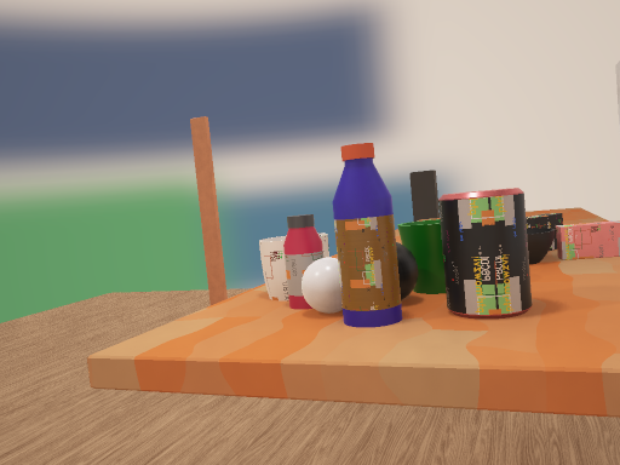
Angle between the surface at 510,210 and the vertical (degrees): 0
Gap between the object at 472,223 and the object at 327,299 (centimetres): 8.8
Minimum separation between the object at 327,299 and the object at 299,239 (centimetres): 0.5
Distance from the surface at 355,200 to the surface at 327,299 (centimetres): 11.1
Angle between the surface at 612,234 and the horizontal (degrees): 90
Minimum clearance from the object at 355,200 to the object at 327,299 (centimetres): 0.6
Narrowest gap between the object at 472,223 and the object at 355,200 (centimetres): 4.2
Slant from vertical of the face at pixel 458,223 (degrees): 0
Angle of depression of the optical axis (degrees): 4
